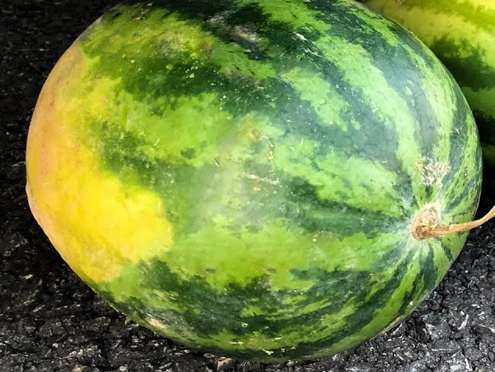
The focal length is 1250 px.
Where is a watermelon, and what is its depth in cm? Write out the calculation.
Pixel: (251, 164)
Opposite edges: (30, 132), (475, 200)
Span in pixels = √((475 - 30)² + (200 - 132)²) = 450 px
Real span ≈ 23.2 cm
Distance from the camera = focal length × real span / span in pixels = 1250 × 23.2 / 450 = 64.4 cm
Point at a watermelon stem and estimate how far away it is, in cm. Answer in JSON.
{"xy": [438, 229], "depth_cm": 66.2}
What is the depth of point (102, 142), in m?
0.64
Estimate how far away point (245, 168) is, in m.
0.62
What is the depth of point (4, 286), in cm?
78.2
